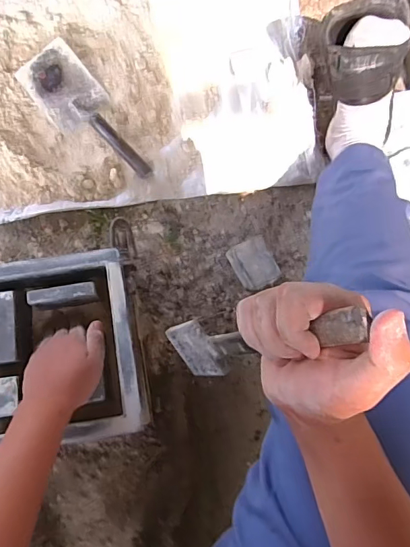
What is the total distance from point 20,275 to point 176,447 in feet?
1.10

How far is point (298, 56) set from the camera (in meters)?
0.81

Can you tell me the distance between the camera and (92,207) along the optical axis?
733mm

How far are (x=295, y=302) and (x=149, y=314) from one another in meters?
0.46

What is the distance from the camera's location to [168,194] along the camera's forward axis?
0.76 meters

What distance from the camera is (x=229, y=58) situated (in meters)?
0.81

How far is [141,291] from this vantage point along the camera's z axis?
0.71m

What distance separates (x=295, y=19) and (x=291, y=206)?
0.36 meters

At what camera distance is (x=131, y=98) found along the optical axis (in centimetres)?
76.9

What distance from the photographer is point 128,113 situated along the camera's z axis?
767mm

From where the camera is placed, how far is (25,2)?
767mm

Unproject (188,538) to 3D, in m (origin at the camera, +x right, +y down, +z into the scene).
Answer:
(-0.026, 0.370, 0.629)

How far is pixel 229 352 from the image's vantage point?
42.1 cm

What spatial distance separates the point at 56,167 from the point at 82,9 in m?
0.32

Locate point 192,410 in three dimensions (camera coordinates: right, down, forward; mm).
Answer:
(-21, 207, 680)

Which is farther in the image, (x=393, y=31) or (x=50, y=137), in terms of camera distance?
(x=50, y=137)

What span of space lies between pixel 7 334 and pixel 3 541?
0.903ft

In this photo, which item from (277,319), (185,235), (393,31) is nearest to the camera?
(277,319)

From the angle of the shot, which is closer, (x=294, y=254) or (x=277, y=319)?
(x=277, y=319)

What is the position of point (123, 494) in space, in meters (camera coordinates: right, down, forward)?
(-0.120, 0.317, 0.639)

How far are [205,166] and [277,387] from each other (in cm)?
52.1

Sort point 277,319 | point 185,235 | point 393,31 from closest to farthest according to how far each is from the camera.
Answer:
point 277,319 < point 393,31 < point 185,235
